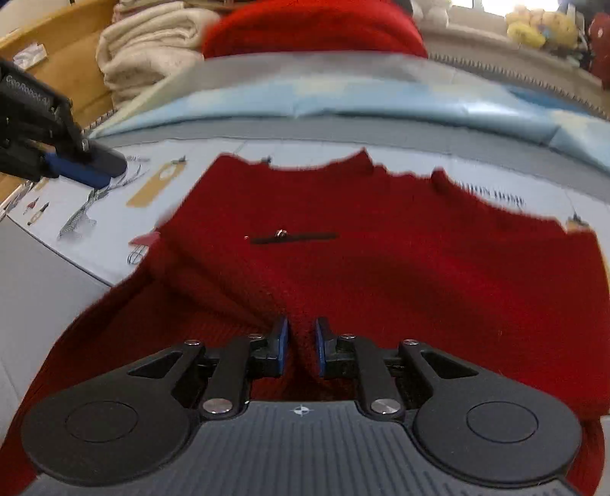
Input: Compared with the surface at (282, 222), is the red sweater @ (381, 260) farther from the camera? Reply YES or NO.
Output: NO.
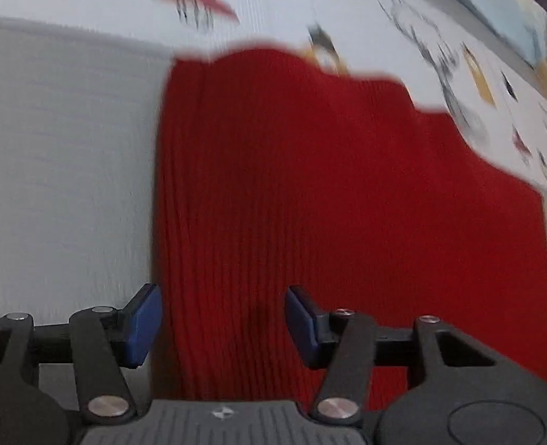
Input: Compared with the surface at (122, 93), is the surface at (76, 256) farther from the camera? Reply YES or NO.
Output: NO.
